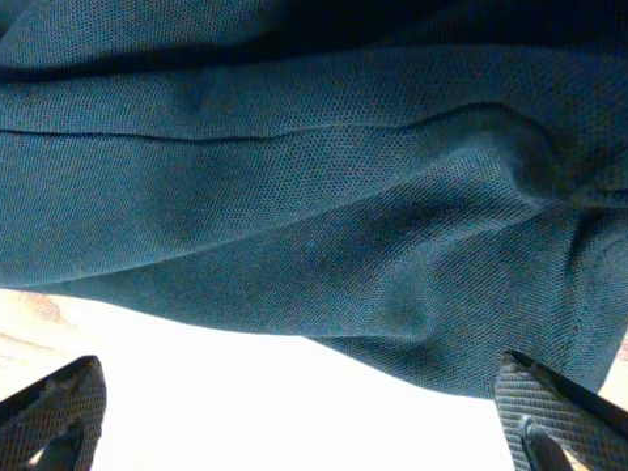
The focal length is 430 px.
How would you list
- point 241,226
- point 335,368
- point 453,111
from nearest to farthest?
point 453,111 < point 241,226 < point 335,368

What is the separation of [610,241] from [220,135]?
10.3cm

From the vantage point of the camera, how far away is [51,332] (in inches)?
8.02

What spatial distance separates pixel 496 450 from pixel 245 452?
12.0cm

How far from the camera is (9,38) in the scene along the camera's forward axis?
113 mm

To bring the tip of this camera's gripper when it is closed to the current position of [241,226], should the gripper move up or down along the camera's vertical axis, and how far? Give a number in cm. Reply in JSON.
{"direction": "up", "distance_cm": 3.7}

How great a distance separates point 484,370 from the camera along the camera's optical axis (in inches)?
5.40

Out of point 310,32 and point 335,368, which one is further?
point 335,368

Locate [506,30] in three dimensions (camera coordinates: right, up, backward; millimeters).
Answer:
(43, 45, -95)

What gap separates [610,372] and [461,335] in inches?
1.97

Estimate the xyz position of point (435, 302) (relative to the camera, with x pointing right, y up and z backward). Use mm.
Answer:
(37, -21, -132)

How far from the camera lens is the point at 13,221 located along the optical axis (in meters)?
0.135

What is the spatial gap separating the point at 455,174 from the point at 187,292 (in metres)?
0.097

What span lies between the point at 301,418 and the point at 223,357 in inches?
1.77

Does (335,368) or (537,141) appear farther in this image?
(335,368)

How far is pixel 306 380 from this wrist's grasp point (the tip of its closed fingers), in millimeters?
85

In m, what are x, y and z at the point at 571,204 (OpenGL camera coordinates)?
(0.063, 0.008, -0.107)

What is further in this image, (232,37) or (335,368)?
(335,368)

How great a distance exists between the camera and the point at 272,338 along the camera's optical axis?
16.8 cm

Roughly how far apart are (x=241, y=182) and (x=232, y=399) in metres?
0.124

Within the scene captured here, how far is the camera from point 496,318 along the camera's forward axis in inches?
5.05

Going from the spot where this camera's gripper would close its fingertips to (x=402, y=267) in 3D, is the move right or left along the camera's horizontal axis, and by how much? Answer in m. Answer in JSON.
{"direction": "right", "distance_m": 0.030}

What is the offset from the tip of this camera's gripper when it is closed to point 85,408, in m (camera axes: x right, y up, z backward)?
(-0.043, -0.001, 0.010)

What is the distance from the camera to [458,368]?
0.139 metres

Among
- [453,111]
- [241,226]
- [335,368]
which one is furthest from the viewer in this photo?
[335,368]

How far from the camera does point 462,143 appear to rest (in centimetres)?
9.8

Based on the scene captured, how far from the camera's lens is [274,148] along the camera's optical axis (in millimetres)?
107
